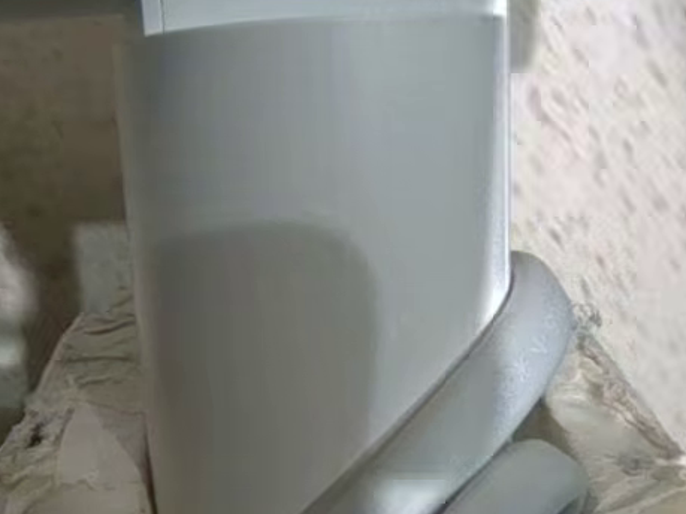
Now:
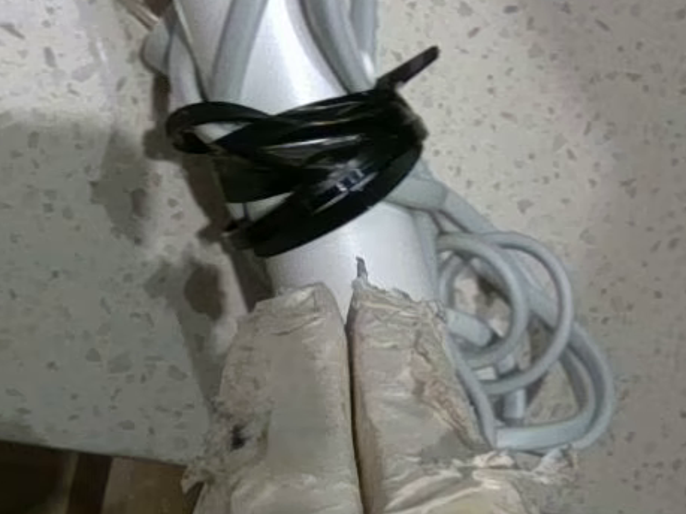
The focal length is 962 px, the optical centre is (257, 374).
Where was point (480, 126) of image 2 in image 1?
[675, 349]
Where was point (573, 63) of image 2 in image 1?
out of view
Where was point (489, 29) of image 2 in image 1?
out of view
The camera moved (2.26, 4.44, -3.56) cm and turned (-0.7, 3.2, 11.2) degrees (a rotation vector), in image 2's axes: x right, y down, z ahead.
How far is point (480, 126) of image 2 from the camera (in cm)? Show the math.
In image 1: (675, 349)
Lens distortion: small
Without the rotation = (675, 349) rotated by (0.7, -3.2, -11.2) degrees = (600, 264)
Disparity in y = 264 - 126 = 138 px
Pixels from centre = 264 - 374 = -110 px
Depth = (focal length * move down - pixels from centre * move ahead) / disparity = (962 * 4.44 - (-110) * (-3.56)) / 138 = (4271.28 - 391.6) / 138 = 3879.68 / 138 = 28.1 cm
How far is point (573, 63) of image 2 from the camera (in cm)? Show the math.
In image 1: out of view, so can't triangulate
Depth ~ 28.5 cm
